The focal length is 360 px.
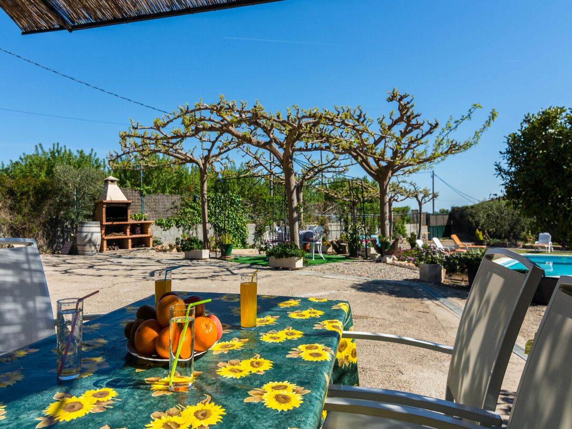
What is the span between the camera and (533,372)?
2.60 ft

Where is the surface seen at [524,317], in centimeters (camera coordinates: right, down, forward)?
(65, 28, 96)

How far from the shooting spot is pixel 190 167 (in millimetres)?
26500

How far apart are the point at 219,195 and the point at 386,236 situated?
6.26 metres

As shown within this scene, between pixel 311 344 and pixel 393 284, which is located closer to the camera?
pixel 311 344

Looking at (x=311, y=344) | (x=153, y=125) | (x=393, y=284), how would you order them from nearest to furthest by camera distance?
(x=311, y=344) → (x=393, y=284) → (x=153, y=125)

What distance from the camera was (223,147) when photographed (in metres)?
10.5

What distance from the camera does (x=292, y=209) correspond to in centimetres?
905

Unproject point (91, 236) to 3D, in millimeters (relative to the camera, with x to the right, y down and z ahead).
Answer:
(-6069, 676, 11094)

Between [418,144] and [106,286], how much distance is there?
27.3 ft

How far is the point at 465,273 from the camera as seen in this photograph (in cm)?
669

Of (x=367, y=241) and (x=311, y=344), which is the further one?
(x=367, y=241)

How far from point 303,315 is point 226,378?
693mm

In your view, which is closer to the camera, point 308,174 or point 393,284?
point 393,284

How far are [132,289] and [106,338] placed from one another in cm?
499

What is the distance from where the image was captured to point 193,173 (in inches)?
604

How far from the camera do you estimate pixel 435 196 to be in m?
19.8

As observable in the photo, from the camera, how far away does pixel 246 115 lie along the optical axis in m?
8.43

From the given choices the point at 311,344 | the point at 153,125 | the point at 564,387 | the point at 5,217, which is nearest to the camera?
the point at 564,387

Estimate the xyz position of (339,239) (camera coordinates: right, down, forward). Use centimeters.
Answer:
(189, 88, 1255)

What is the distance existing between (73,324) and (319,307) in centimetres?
109

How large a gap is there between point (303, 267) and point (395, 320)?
443 cm

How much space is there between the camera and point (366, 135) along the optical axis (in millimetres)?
9375
